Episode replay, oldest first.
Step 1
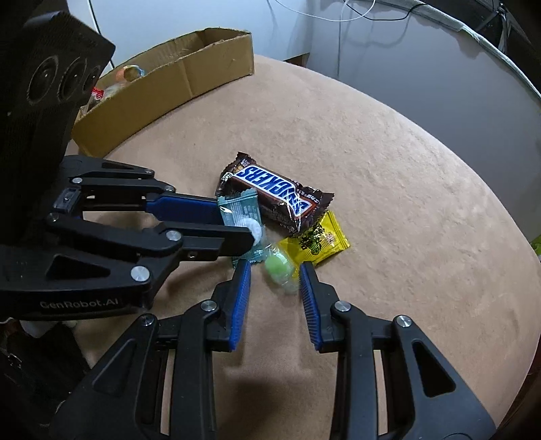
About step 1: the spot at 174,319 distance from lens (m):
0.070
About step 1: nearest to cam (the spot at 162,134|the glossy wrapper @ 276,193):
glossy wrapper @ 276,193
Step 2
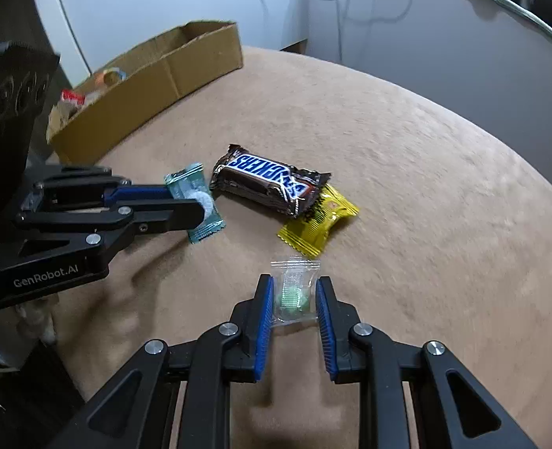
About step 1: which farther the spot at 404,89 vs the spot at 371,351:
spot at 404,89
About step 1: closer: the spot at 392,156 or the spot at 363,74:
spot at 392,156
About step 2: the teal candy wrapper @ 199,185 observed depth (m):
0.145
